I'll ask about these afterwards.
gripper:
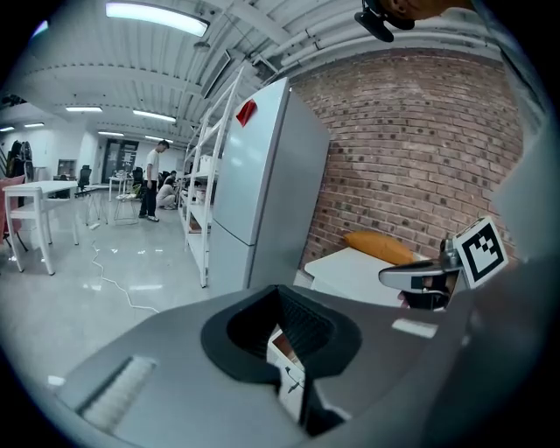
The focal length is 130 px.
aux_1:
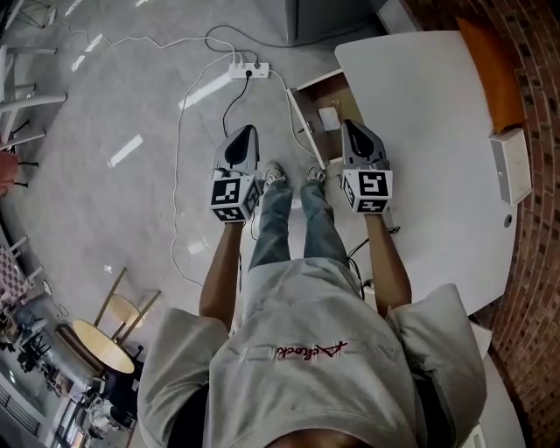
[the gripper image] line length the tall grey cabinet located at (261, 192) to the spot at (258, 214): 9.3 cm
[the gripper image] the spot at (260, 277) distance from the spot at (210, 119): 208.9 cm
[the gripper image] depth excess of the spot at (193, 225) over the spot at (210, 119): 39.5 cm
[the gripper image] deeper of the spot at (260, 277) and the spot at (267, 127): The spot at (260, 277)
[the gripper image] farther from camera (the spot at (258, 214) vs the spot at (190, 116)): The spot at (190, 116)
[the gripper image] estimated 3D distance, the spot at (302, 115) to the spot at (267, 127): 24.8 cm
